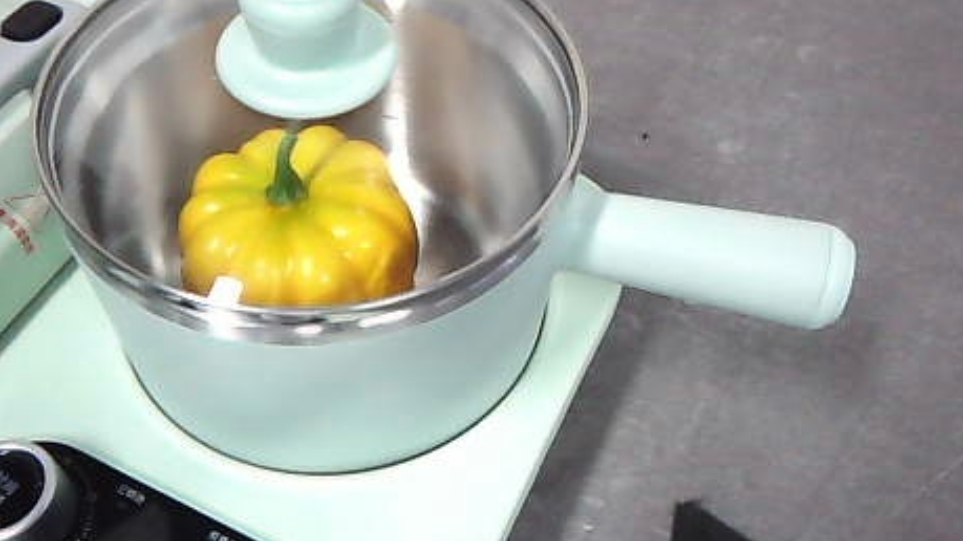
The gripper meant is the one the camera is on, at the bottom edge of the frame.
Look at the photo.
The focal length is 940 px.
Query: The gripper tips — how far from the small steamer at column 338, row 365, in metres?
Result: Approximately 0.128 metres
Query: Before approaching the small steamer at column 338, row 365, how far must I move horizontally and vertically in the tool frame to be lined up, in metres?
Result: 0.021 metres left and 0.031 metres down
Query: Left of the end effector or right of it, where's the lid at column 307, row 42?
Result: Left
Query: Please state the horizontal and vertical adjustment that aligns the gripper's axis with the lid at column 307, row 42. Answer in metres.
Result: 0.029 metres left and 0.048 metres up
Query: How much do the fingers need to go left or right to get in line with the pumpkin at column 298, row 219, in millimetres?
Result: 37 millimetres left
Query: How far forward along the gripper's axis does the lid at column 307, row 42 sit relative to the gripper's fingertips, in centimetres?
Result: Approximately 15.1 centimetres
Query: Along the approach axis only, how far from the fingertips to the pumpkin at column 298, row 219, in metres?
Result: Approximately 0.186 metres
